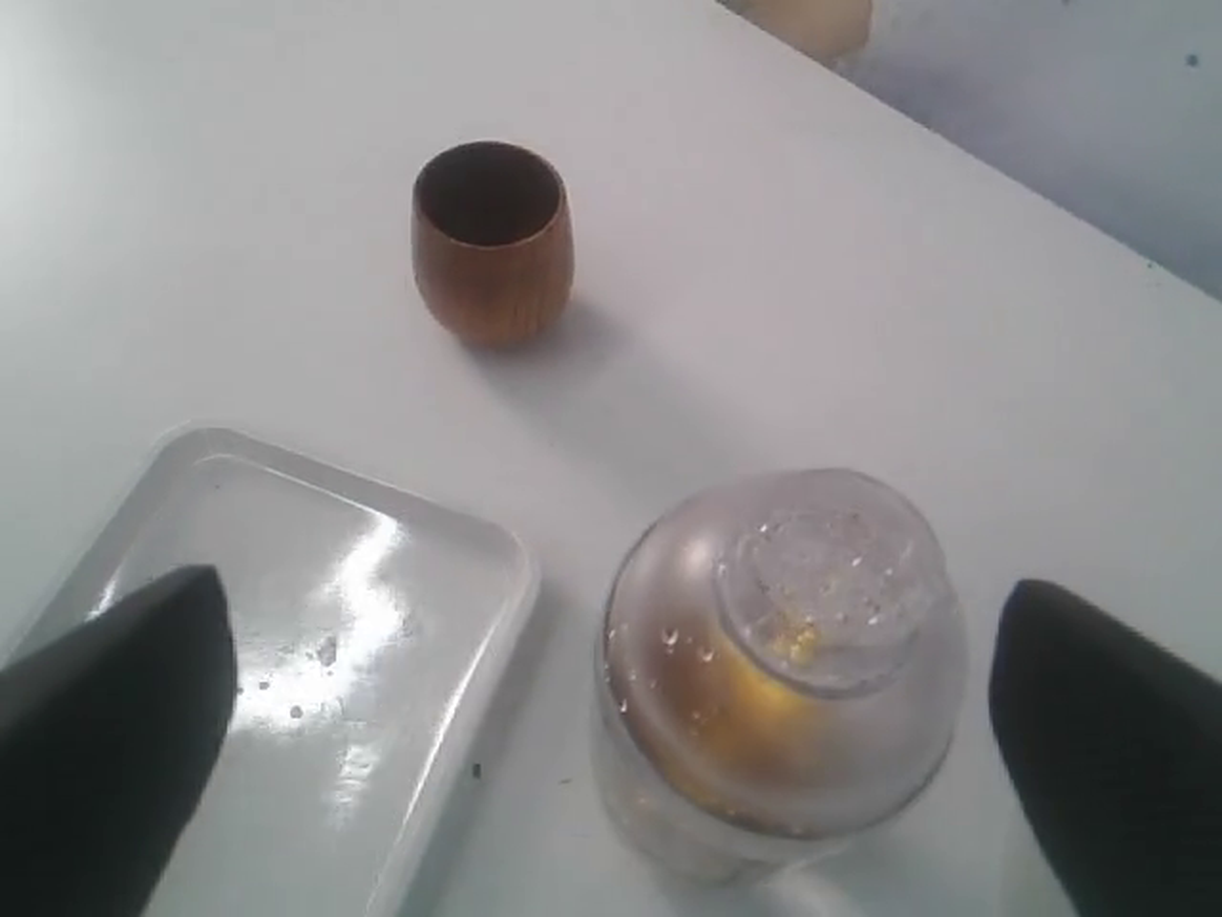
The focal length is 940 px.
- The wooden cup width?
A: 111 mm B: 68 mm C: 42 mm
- B
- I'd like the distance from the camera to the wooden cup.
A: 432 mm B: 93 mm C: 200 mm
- A
